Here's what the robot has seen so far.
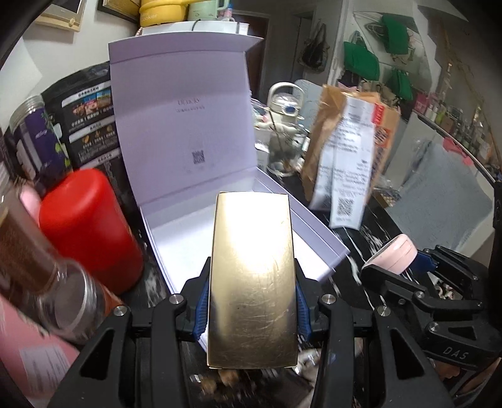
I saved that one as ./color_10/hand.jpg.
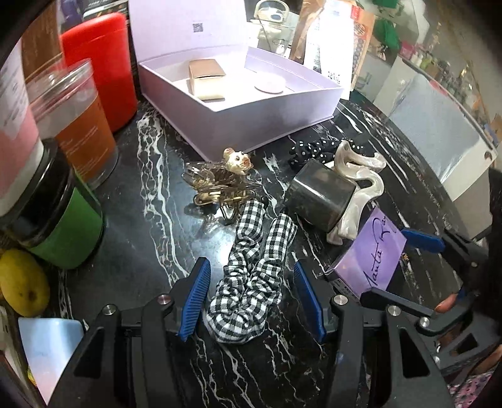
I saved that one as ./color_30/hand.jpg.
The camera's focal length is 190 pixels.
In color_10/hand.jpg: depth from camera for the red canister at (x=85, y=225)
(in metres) about 0.128 m
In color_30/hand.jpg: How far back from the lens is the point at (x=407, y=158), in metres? about 0.260 m
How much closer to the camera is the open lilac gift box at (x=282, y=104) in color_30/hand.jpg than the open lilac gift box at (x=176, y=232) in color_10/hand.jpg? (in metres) 0.133 m
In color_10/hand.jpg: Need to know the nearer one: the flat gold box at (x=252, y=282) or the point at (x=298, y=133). the flat gold box at (x=252, y=282)
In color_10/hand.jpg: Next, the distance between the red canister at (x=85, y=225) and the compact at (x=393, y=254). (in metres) about 0.252 m
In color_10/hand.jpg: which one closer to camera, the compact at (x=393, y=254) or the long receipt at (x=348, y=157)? the compact
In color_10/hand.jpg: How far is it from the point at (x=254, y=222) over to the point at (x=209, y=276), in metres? about 0.038 m
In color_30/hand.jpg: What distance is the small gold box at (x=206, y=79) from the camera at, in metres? about 0.193 m
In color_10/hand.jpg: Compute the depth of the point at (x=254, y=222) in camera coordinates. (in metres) about 0.106 m
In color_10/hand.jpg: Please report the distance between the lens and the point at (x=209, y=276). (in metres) about 0.096 m
